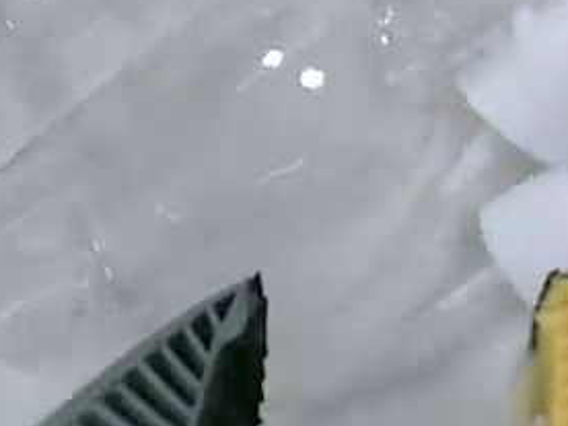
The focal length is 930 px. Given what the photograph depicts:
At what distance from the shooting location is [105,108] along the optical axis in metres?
0.198

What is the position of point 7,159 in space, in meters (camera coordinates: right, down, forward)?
(-0.063, -0.012, 0.216)

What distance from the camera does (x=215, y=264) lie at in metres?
0.198

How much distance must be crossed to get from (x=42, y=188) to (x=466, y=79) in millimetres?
104

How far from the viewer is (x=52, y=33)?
0.651 feet

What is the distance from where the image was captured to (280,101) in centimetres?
17.8

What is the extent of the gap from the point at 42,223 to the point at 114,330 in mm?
29

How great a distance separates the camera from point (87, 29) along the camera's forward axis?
194 millimetres

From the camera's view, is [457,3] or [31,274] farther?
[31,274]

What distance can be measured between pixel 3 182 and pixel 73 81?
1.35 inches

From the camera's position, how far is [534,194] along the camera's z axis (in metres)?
0.156

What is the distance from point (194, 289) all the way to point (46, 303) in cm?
4.3

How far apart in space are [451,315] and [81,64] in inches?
3.65

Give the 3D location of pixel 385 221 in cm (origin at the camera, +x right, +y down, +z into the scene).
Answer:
(1.9, 0.2, 17.7)

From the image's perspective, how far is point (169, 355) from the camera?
11.3cm

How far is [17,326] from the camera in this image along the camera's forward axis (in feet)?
0.758

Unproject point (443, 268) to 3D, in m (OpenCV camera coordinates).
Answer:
(0.030, 0.011, 0.175)

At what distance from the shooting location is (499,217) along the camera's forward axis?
0.522 ft

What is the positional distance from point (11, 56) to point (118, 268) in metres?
0.052
